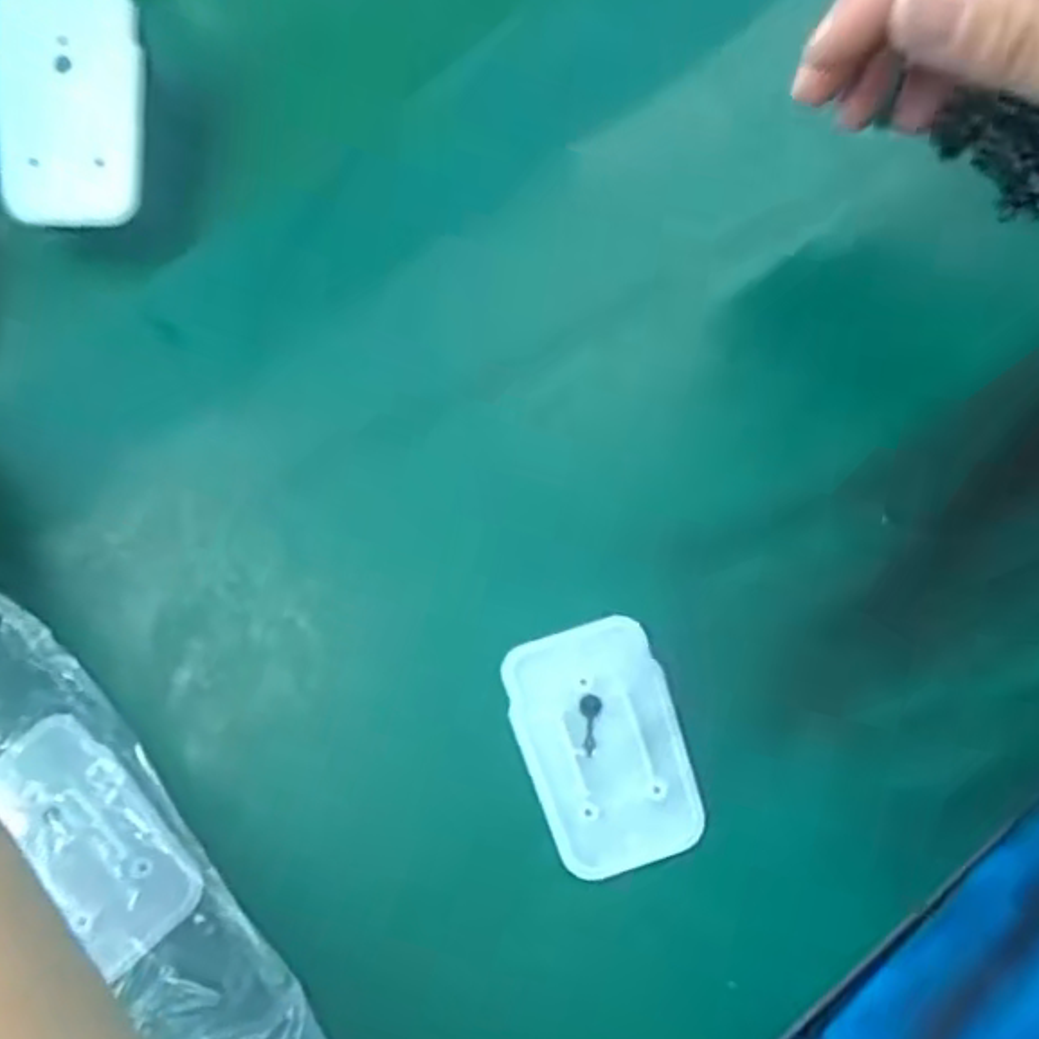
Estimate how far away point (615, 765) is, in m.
0.29
